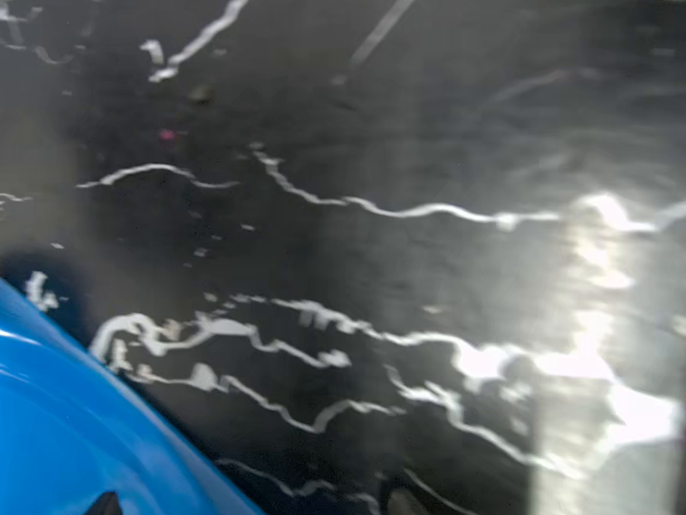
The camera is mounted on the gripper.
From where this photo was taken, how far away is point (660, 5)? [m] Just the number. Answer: 0.084
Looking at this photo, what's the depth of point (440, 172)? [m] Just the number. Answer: 0.090
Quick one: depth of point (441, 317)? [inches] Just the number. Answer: 3.6
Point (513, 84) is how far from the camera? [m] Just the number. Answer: 0.087
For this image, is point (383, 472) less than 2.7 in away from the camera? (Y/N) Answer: N.
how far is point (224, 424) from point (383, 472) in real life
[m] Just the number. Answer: 0.041
